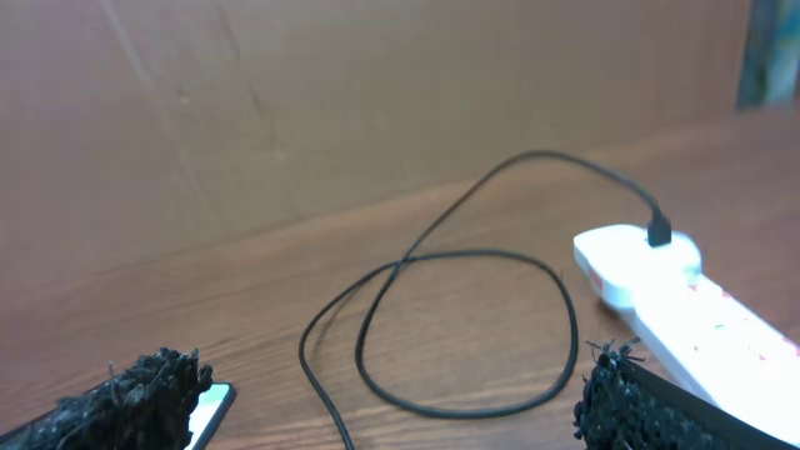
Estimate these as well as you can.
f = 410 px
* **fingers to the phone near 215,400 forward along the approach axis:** 17.3 centimetres.
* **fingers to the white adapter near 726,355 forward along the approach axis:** 11.4 centimetres.
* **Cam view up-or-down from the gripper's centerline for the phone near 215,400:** Down.
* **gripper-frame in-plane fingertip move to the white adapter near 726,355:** Right 19.5 centimetres, down 9.9 centimetres.
